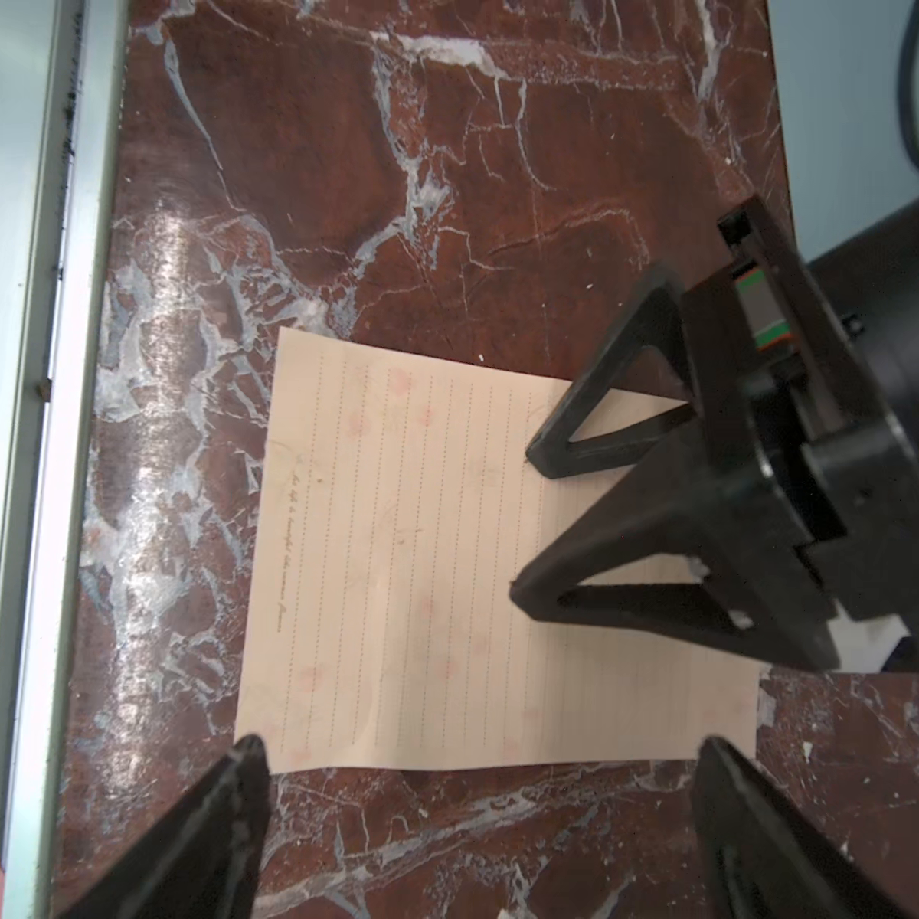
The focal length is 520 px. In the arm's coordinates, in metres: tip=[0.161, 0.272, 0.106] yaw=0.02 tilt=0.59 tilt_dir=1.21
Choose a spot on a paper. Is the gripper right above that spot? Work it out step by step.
Paper: at (400, 672)
Where the gripper would land: (416, 630)
Gap right in the image ≈ -0.005 m
Gap up in the image ≈ -0.014 m
Image right, in the arm's axes = (cos(yaw), sin(yaw)) = (cos(0.02), sin(0.02)) = (1.000, 0.020)
Image up, in the arm's axes = (-sin(yaw), cos(yaw)) = (-0.020, 1.000)
Move = gap right · image right + gap up · image up = -0.005 · (1.000, 0.020) + (-0.014) · (-0.020, 1.000) = (-0.005, -0.014) m
Target = tip + move = (0.161, 0.272) + (-0.005, -0.014) = (0.156, 0.258) m
Distance to move = √((-0.005)² + (-0.014)²) = 0.015 m
Lined up (within 0.02 m)? 0.015 < 0.02, so yes
